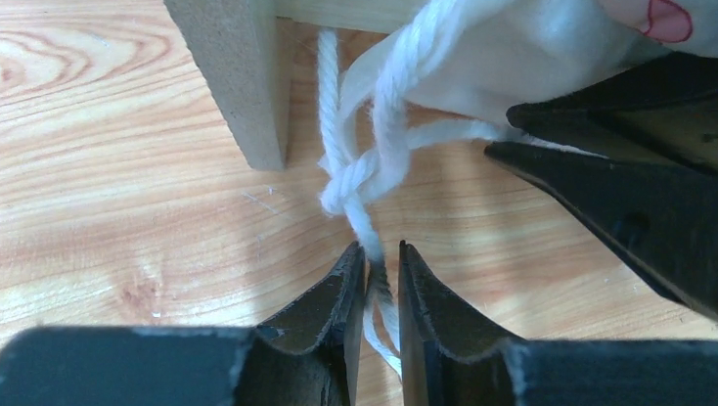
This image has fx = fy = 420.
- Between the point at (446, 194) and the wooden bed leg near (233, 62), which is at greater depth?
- The point at (446, 194)
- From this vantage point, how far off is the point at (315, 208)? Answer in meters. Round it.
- 0.17 m
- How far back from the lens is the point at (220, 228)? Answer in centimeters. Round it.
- 16 cm
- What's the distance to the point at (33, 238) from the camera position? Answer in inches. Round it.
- 6 in
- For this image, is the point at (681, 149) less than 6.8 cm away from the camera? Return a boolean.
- False
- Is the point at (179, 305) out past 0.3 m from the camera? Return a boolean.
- False
